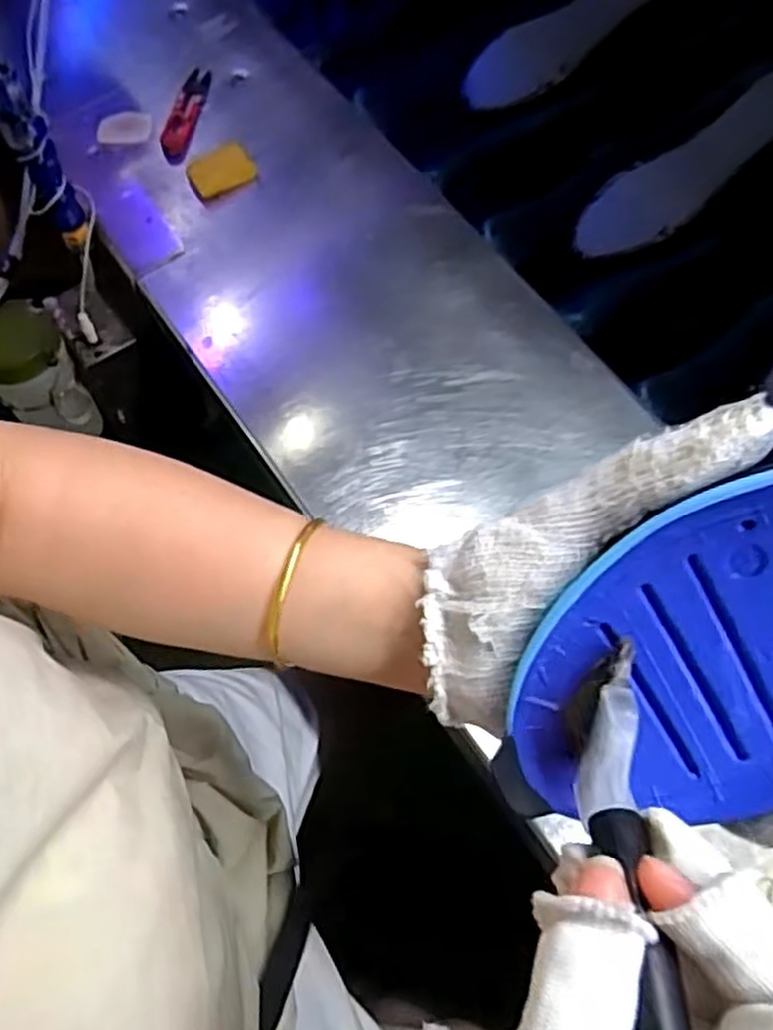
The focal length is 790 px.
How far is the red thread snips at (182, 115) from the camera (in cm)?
67.8
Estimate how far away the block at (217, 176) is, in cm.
64.4
